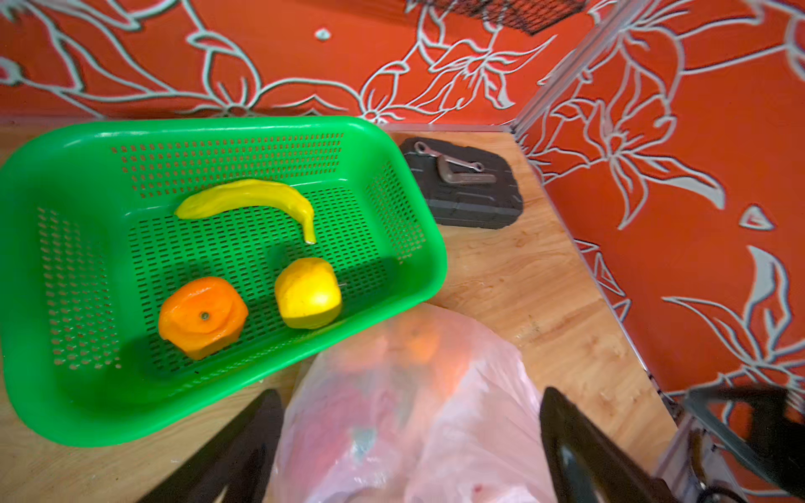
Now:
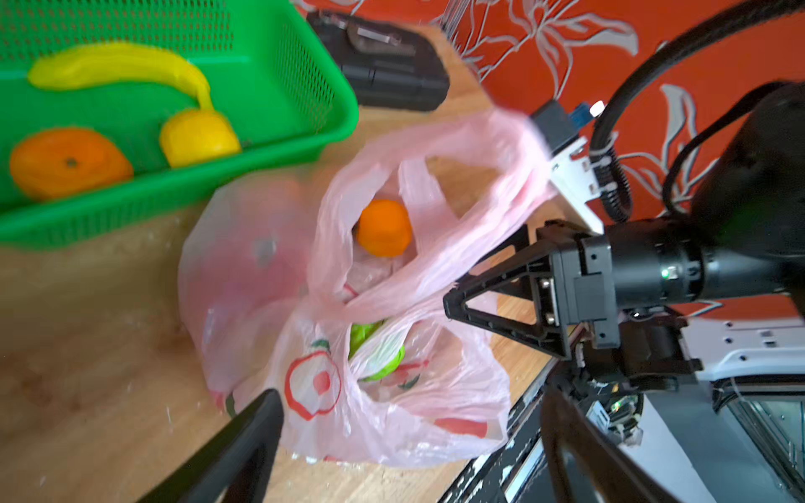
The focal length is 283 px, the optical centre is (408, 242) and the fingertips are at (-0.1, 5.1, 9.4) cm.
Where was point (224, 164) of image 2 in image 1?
[329, 336]
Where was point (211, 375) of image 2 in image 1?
out of view
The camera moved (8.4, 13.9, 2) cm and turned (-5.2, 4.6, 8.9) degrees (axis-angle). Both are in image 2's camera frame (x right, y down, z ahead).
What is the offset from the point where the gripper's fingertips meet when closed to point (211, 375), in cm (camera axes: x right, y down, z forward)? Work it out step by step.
Match in image 1: out of view, so can't triangulate
Depth by eye ≈ 22.4 cm
Right of the camera ≈ -15.7 cm
Down from the camera ≈ 9.9 cm
From the fingertips = (right, down, depth) - fingertips = (-15.7, 9.9, 22.4) - (-0.1, 5.1, 9.4) = (-15.6, 4.8, 13.0) cm
Between the fingers? no
